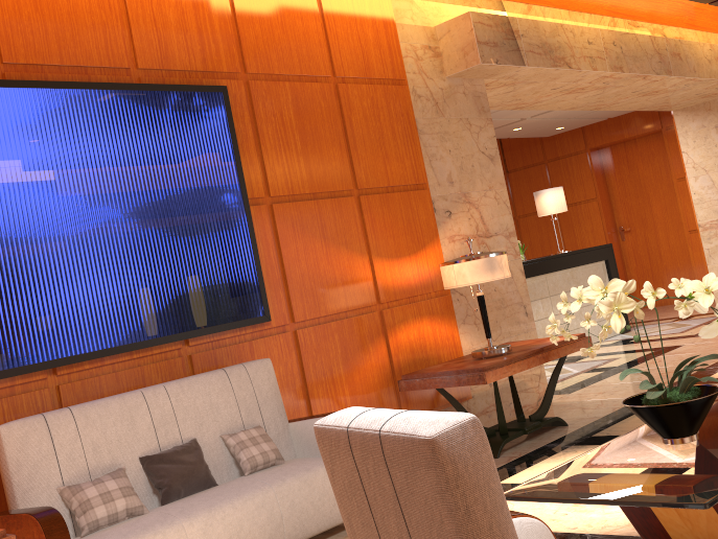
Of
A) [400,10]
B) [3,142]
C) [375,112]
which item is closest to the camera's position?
[3,142]

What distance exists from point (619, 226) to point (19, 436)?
1234cm

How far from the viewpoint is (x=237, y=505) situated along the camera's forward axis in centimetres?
438

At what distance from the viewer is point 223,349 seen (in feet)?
17.6

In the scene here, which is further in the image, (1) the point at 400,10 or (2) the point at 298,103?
(1) the point at 400,10

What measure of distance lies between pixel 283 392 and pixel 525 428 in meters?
1.65

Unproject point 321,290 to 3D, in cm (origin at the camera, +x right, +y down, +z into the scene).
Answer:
(-24, 14, 596)

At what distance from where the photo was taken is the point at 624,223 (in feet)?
49.0

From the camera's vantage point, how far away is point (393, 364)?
6.33m

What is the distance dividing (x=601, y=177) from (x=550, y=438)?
952cm

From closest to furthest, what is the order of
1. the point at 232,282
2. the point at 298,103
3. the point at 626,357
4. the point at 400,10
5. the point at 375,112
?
1. the point at 232,282
2. the point at 298,103
3. the point at 375,112
4. the point at 400,10
5. the point at 626,357

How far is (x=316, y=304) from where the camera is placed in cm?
591

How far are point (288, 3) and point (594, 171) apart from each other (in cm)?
965

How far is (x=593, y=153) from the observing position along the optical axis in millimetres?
14887

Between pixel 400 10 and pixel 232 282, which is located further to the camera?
pixel 400 10

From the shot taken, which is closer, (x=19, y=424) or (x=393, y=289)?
(x=19, y=424)

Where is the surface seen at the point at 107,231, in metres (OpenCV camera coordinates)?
(-1.32, -0.20, 4.87)

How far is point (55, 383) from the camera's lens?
463 cm

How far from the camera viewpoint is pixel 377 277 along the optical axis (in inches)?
250

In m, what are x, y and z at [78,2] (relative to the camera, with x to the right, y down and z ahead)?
(-1.53, -1.46, 5.01)

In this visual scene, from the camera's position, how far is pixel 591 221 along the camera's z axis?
1495cm

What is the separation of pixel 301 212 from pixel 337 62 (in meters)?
1.19

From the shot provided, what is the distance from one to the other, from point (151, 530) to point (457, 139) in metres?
4.24
